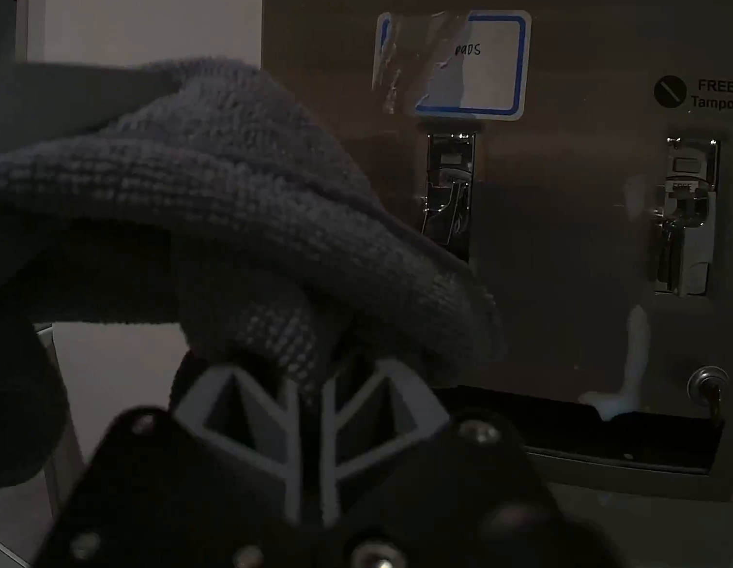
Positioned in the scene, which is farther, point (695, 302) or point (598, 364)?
point (598, 364)

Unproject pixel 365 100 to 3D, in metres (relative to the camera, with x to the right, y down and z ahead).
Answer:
(0.002, -0.107, 0.268)

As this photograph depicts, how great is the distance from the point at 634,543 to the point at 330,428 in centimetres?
35.6

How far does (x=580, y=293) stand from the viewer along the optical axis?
0.260 meters

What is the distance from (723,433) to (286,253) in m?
0.280

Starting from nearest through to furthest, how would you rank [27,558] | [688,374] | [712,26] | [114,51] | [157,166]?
[157,166]
[712,26]
[688,374]
[114,51]
[27,558]

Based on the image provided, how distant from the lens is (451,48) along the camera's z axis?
247 mm

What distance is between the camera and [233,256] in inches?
3.87

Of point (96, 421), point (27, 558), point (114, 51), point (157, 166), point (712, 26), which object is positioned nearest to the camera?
point (157, 166)

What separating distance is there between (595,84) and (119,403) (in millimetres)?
497

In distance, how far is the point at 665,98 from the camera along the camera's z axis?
223 mm

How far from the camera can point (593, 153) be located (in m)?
0.240

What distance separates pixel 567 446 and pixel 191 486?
0.867 ft

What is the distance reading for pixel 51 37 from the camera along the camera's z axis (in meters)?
0.399

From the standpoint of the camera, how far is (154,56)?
14.34 inches

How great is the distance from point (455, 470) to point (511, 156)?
212mm

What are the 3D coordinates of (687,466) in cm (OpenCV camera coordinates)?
(18.1, 10.6, 26.3)

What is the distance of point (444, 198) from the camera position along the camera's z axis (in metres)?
0.269

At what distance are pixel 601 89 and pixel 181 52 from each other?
0.318 m

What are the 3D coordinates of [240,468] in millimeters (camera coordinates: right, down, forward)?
(-20, 30, 77)

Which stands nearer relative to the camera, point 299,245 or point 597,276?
point 299,245

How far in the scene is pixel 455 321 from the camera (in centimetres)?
11.5

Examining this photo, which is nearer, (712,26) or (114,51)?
(712,26)
